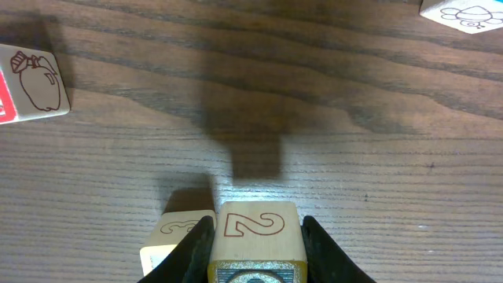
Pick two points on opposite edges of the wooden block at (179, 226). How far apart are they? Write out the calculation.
Physical span ~ 3.6 cm
Opposite edges: (140, 254), (203, 210)
Span in the image = sqrt((203 - 140)**2 + (254 - 210)**2) = 77 px
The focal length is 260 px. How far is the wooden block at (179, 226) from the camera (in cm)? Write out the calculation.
Distance from the camera = focal length * physical span / span in the image = 260 * 3.6 / 77 = 12.2 cm
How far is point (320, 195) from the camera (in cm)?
13.8
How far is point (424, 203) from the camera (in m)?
0.140
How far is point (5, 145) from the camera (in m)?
0.129
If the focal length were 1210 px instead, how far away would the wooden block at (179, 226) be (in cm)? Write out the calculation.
Distance from the camera = focal length * physical span / span in the image = 1210 * 3.6 / 77 = 56.6 cm
